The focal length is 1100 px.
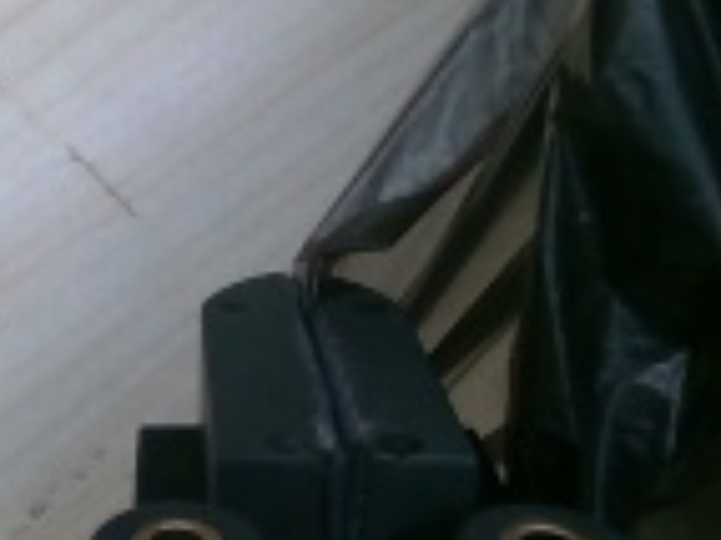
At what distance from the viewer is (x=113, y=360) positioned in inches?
7.58

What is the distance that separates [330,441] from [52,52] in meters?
0.158

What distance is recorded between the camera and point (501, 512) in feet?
0.257

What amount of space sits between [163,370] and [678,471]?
3.79 inches

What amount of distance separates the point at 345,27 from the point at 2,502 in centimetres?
12.3

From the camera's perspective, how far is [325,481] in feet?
0.268

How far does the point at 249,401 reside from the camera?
89 millimetres

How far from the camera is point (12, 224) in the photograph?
199 mm

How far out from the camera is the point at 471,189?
0.150m

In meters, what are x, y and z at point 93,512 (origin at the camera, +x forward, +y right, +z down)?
(0.180, -0.045, 0.041)

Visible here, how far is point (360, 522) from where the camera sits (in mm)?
82

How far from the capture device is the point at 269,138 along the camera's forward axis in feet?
0.726

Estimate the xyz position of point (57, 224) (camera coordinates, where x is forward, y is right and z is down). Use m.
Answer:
(0.201, -0.057, -0.009)

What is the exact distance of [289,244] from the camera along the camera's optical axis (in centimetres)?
21.2

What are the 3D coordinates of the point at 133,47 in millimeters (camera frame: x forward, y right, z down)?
(223, -47, -46)
